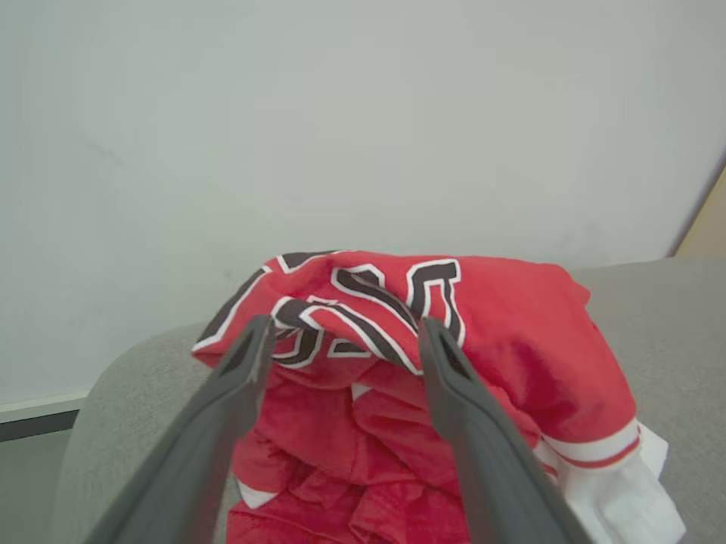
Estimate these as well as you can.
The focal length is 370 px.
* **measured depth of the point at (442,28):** 49.2 centimetres.
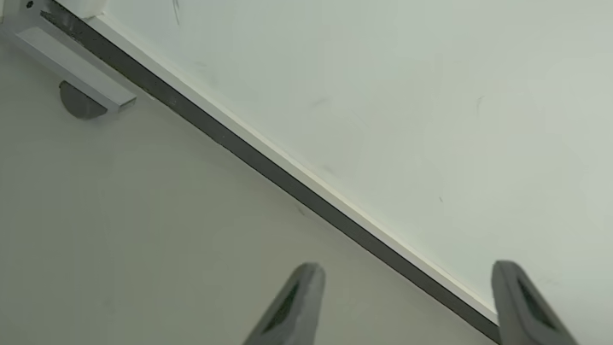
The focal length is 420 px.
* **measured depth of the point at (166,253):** 63.6 centimetres.
